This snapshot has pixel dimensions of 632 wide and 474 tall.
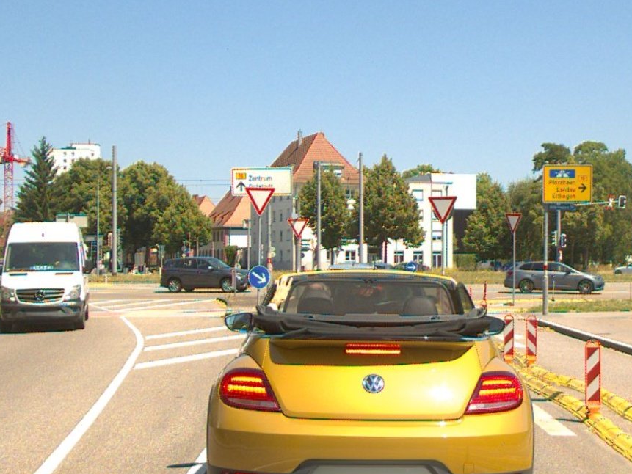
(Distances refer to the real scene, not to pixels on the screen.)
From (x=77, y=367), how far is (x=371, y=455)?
12903mm

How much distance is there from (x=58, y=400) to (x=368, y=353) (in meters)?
8.15

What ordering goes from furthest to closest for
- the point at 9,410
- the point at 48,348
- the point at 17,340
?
the point at 17,340 > the point at 48,348 > the point at 9,410

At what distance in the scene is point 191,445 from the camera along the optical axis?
9895mm

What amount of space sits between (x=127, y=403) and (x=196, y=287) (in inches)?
1672

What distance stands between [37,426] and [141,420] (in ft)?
3.21

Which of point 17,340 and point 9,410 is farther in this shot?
point 17,340

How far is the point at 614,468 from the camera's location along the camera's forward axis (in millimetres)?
8853

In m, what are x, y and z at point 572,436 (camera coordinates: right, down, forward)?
(2.32, 1.73, 10.61)

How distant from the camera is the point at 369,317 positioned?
23.9 feet

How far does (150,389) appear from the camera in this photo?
14.4 m

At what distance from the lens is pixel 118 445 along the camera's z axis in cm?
1003

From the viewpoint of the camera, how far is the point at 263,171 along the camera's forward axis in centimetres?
3612

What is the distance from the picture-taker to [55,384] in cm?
1550

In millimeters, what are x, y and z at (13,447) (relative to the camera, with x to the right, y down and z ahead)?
(-2556, 1705, 10175)

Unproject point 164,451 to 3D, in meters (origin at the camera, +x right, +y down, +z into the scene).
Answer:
(-1.22, 1.65, 9.61)

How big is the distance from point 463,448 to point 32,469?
14.4 feet

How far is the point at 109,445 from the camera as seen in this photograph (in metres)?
10.1

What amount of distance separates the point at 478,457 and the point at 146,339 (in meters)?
19.6

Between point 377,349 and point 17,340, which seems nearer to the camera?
point 377,349

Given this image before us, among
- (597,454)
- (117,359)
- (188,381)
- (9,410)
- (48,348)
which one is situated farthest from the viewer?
(48,348)

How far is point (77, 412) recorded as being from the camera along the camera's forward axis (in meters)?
12.4

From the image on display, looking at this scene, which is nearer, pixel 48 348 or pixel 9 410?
pixel 9 410
